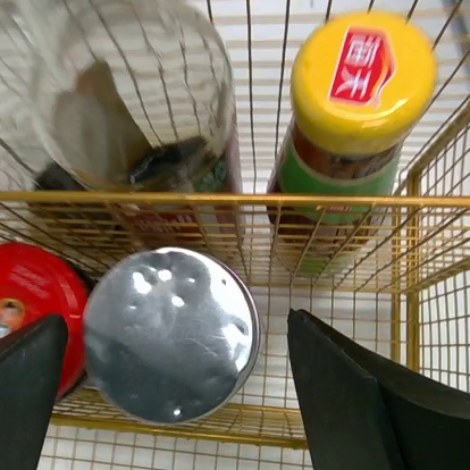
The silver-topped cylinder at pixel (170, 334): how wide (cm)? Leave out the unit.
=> 5.7
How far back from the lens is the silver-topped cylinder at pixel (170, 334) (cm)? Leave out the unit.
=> 14.2
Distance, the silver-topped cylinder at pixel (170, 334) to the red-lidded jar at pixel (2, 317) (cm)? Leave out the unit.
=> 6.9
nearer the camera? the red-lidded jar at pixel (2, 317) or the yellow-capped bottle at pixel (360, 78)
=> yellow-capped bottle
